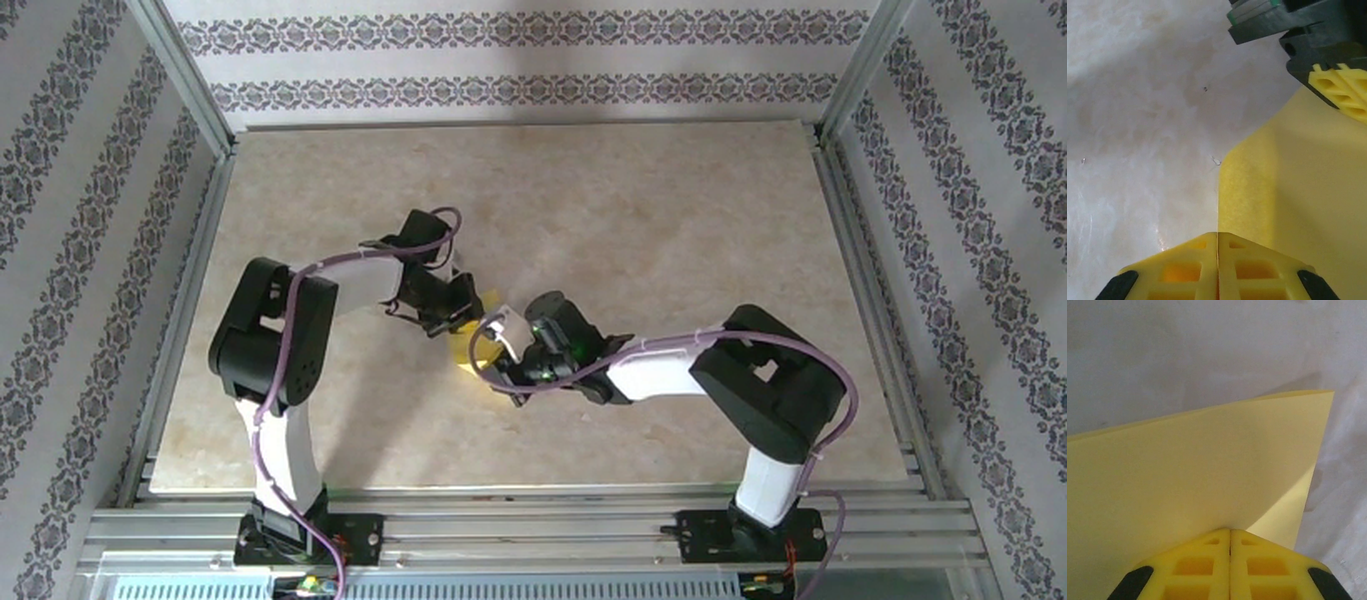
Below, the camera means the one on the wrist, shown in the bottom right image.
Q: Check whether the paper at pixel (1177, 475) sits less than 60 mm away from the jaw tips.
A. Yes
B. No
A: A. Yes
